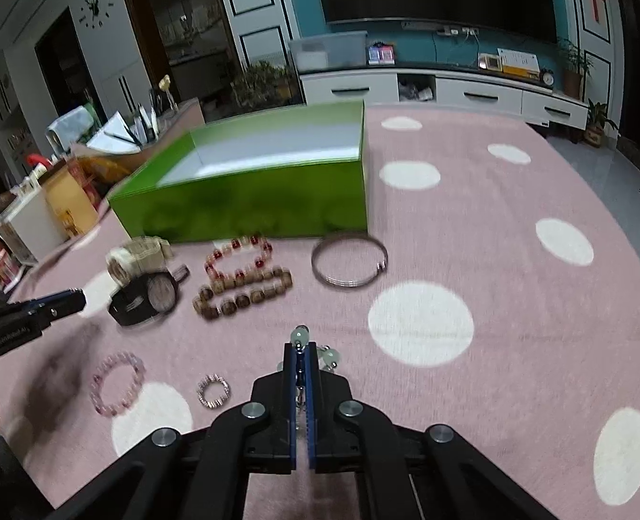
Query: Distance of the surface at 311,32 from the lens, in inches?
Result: Approximately 63 in
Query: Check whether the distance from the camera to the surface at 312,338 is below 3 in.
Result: No
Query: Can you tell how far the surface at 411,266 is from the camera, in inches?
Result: Approximately 9 in
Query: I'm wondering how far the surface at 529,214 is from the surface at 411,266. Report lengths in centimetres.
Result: Approximately 16 cm
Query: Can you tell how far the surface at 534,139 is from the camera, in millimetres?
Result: Approximately 390 mm
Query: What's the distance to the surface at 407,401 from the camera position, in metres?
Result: Approximately 0.15 m
